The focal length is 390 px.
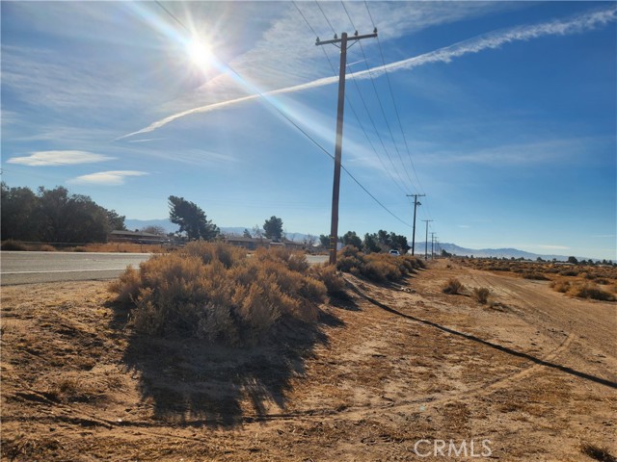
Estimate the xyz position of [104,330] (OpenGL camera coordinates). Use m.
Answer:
(-3.10, -1.52, -6.00)

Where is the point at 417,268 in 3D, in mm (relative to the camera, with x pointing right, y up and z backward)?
(13800, -4681, -49750)

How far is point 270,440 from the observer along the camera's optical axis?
4.27m

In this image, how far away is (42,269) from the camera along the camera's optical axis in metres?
11.6

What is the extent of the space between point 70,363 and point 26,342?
65 cm

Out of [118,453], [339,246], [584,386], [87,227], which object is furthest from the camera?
[87,227]

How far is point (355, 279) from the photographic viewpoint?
19844 mm

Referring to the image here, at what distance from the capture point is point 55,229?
43688 millimetres

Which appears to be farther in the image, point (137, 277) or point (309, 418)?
point (137, 277)

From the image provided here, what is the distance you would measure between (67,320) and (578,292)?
31.7m

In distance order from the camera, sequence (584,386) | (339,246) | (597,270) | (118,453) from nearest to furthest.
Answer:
(118,453) → (584,386) → (339,246) → (597,270)

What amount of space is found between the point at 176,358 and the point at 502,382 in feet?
18.4

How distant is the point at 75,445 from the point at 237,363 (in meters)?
3.11

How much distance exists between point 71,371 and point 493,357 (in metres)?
8.13

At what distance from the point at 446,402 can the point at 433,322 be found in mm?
7145

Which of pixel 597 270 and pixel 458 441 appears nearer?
pixel 458 441

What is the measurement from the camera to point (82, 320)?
6.08 metres

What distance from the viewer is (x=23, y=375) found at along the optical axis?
426 centimetres

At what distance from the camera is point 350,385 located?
6301mm

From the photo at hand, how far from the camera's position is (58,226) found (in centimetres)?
4378

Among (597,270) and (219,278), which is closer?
(219,278)

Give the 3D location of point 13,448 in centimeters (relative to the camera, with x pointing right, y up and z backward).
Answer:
(-245, -181, -328)

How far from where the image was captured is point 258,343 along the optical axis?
7496 mm
